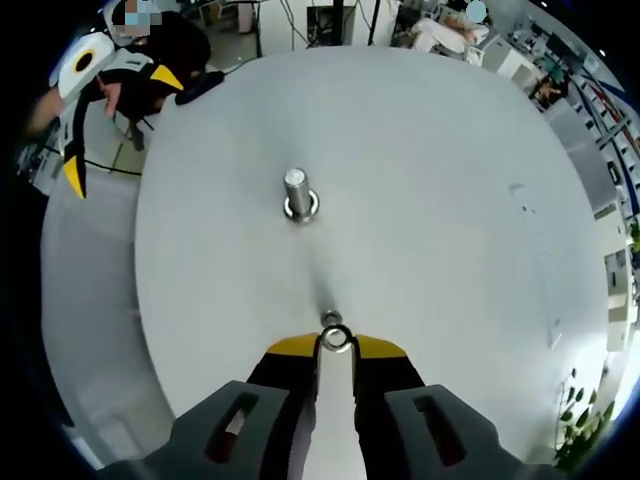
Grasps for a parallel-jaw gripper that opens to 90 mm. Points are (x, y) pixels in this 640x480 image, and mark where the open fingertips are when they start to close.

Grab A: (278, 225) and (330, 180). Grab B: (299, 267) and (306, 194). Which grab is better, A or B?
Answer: A

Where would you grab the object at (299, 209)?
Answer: [[282, 178], [319, 216]]

